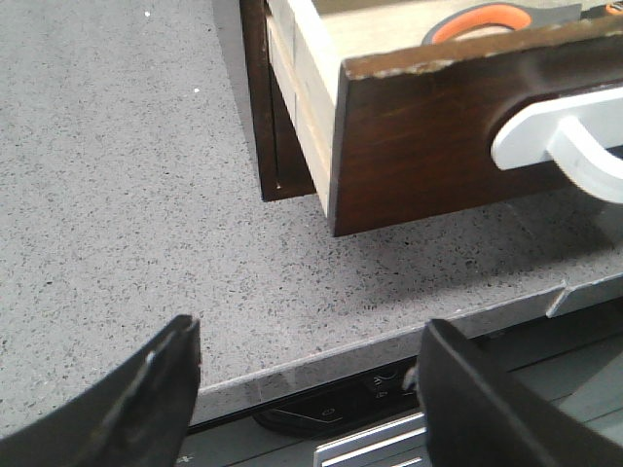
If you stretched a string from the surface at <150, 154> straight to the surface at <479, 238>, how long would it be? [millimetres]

258 mm.

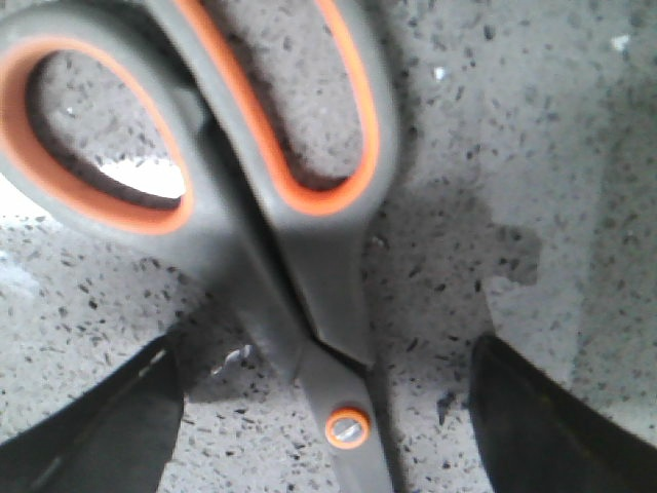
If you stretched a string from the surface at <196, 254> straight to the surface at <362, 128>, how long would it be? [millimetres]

43 mm.

